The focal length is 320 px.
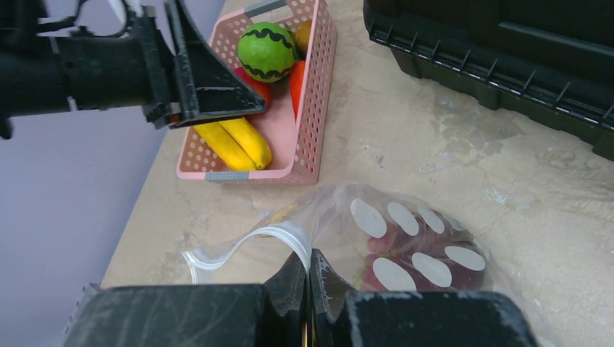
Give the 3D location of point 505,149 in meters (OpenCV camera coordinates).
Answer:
(0.214, -0.031, 0.347)

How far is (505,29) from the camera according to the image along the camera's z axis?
0.764 feet

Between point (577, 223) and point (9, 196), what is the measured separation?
770mm

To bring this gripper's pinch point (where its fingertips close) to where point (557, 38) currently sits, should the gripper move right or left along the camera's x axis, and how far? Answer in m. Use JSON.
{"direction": "right", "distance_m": 0.170}

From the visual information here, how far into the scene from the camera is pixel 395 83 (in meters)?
0.44

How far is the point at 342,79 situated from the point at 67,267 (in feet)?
2.03

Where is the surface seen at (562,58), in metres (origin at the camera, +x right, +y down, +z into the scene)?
(0.178, -0.084, 0.221)

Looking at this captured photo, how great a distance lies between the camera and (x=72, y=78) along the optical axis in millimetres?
231

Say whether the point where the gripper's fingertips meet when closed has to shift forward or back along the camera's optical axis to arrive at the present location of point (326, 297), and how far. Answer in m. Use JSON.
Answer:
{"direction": "back", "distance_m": 0.063}

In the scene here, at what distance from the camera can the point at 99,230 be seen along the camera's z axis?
62.4 centimetres

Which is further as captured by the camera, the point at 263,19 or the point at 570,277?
the point at 263,19

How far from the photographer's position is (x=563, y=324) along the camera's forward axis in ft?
0.93

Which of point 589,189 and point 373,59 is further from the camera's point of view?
point 373,59

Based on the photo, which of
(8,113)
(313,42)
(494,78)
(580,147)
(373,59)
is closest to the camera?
(8,113)

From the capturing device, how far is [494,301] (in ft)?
0.11

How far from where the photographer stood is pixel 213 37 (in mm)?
540

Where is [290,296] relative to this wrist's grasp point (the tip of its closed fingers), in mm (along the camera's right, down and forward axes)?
(-4, -4, -62)

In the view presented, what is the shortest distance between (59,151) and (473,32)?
2.111ft

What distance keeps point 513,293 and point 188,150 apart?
459 millimetres

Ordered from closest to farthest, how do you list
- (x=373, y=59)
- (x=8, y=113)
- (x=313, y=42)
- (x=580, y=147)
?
(x=8, y=113) → (x=580, y=147) → (x=313, y=42) → (x=373, y=59)

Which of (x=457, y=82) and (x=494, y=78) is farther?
(x=457, y=82)

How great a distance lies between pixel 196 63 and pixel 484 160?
317 mm

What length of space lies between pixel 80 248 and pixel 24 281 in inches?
3.62

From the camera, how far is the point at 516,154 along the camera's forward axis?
1.117 ft

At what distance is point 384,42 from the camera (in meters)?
0.34

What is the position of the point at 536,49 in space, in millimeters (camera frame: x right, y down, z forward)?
(166, -95, 229)

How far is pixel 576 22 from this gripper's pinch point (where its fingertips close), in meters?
0.22
